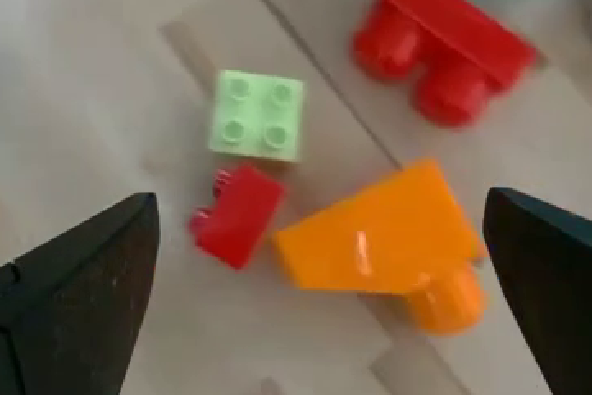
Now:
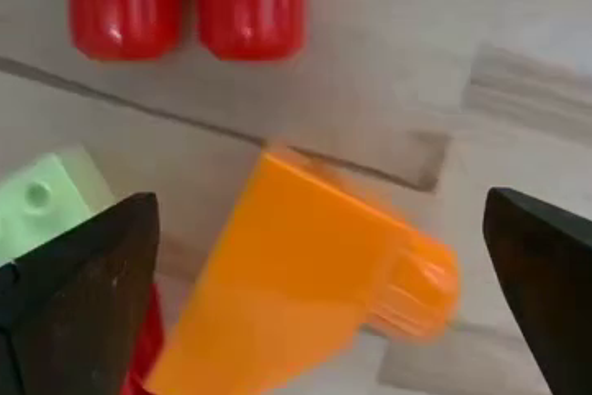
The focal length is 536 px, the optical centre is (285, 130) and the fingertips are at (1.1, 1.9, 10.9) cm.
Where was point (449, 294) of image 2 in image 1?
[470, 316]
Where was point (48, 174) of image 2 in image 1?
[293, 87]
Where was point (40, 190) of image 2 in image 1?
[285, 91]
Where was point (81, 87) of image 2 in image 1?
[318, 66]
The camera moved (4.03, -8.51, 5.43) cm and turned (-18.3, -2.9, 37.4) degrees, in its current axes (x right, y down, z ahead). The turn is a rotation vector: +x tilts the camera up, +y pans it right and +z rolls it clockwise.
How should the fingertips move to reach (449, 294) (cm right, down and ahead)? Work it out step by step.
Same point in image 1: (470, 316)
Lens distortion: small
Corrected for the turn = (470, 316) rotated by (18.3, 2.9, -37.4) degrees = (517, -5)
Parallax in y = -5 - 294 = -299 px
Pixels from centre = -5 - 130 = -135 px
Depth = (focal length * move down - pixels from centre * move ahead) / parallax = (536 * (-8.51) - (-135) * 5.43) / (-299) = (-4561.36 - (-733.05)) / (-299) = -3828.31 / (-299) = 12.8 cm
Right of the camera = (x - centre x) * depth / focal length = (449 - 285) * 12.8 / 536 = 3.9 cm
Down from the camera = (y - centre y) * depth / focal length = (294 - 130) * 12.8 / 536 = 3.9 cm
From the fingertips = (right, down, depth) - fingertips = (3.9, 3.9, 12.8) - (1.1, 1.9, 10.9) = (2.8, 2.0, 1.9) cm
If I closed now, would that point be between the fingertips? no
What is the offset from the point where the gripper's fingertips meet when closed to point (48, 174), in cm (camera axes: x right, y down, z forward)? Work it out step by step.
Same point in image 1: (293, 87)
Lens distortion: small
Corrected for the turn = (293, 87) rotated by (18.3, 2.9, -37.4) degrees = (233, -88)
Parallax in y = -88 - 174 = -262 px
Pixels from centre = -88 - 130 = -218 px
Depth = (focal length * move down - pixels from centre * move ahead) / parallax = (536 * (-8.51) - (-218) * 5.43) / (-262) = (-4561.36 - (-1183.74)) / (-262) = -3377.62 / (-262) = 12.9 cm
Right of the camera = (x - centre x) * depth / focal length = (48 - 285) * 12.9 / 536 = -5.7 cm
Down from the camera = (y - centre y) * depth / focal length = (174 - 130) * 12.9 / 536 = 1.1 cm
From the fingertips = (right, down, depth) - fingertips = (-5.7, 1.1, 12.9) - (1.1, 1.9, 10.9) = (-6.8, -0.8, 2.0) cm
If I closed now, would that point be between the fingertips? no
